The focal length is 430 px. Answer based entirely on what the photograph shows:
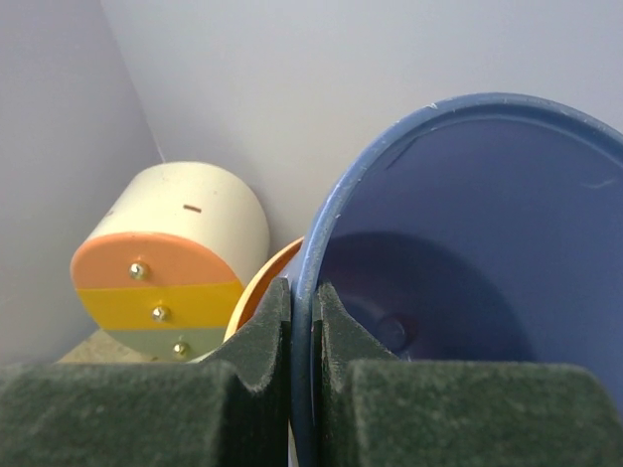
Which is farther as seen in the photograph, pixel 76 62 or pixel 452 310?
pixel 76 62

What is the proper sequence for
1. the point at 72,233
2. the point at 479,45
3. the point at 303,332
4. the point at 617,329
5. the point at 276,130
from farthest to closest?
the point at 72,233
the point at 276,130
the point at 479,45
the point at 617,329
the point at 303,332

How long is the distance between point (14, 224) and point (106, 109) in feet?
0.716

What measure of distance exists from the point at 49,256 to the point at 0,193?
121 mm

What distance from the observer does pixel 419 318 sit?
225 mm

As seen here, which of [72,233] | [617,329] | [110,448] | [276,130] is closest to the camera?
[110,448]

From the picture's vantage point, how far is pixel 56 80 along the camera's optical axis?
0.599 metres

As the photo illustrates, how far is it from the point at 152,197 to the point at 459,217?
425 millimetres

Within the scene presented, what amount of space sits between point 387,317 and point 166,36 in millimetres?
527

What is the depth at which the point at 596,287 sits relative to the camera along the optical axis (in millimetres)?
199

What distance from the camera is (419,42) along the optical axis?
1.228 feet

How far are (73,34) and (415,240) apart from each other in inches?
24.32

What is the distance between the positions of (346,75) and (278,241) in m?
0.315

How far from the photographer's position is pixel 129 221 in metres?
0.495

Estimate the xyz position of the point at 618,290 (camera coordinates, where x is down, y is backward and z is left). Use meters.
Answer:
(0.026, -0.194, -0.140)

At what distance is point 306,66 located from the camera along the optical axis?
465 mm

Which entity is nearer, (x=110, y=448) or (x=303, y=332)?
(x=110, y=448)

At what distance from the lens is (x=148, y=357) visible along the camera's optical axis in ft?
2.136

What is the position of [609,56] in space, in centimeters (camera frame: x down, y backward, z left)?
(-12.2, -29.6, -20.6)

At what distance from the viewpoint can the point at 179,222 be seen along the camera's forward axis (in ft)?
1.626

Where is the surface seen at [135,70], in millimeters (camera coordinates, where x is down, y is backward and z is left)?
(-255, -667, 275)

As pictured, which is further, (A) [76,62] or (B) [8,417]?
(A) [76,62]

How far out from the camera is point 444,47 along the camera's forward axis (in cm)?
36.3
